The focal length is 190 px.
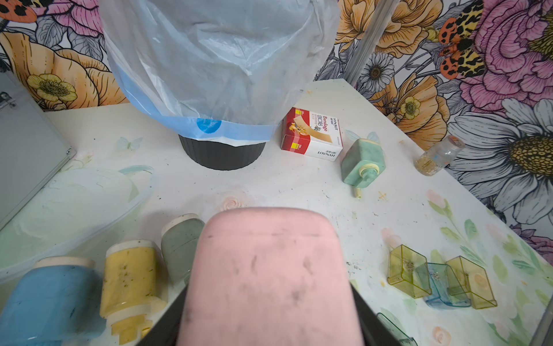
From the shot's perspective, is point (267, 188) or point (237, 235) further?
point (267, 188)

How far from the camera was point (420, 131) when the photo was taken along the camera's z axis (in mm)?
608

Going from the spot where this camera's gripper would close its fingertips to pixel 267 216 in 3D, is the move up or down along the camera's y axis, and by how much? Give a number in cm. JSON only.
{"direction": "up", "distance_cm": 3.4}

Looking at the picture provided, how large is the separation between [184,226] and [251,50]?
0.199 metres

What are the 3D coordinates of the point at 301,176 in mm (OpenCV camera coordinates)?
(67, 17, 419)

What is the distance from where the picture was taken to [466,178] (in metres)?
0.538

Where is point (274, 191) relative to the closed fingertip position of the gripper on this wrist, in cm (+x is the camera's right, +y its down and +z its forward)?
(0.7, -0.7, 28.8)

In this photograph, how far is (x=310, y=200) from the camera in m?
0.386

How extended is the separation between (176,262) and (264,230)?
0.190 m

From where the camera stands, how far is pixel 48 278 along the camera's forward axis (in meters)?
0.179

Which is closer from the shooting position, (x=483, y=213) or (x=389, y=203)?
(x=389, y=203)

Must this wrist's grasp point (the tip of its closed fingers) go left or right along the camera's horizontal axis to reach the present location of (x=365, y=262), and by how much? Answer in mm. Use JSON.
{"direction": "right", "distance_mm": 164}

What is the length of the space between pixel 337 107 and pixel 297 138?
267 millimetres

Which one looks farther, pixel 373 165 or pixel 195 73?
pixel 373 165

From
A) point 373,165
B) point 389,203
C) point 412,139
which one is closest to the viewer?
point 373,165

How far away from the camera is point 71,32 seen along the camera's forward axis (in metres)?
0.338

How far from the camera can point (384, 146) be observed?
53.9 cm

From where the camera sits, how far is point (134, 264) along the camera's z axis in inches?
7.78

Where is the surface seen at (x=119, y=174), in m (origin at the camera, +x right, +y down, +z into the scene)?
(-0.267, 0.011, 0.343)

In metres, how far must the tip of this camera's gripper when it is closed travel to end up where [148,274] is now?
0.174

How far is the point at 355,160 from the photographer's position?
393 millimetres

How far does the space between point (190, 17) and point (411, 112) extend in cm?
68.4

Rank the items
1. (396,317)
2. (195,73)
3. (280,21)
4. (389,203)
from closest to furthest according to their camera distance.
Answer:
(280,21) → (195,73) → (396,317) → (389,203)

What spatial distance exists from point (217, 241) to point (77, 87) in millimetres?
535

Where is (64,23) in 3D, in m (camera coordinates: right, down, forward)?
(-0.348, -0.228, 0.327)

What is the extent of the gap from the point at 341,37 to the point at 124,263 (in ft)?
2.440

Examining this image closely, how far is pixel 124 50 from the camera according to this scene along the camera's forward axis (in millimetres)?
253
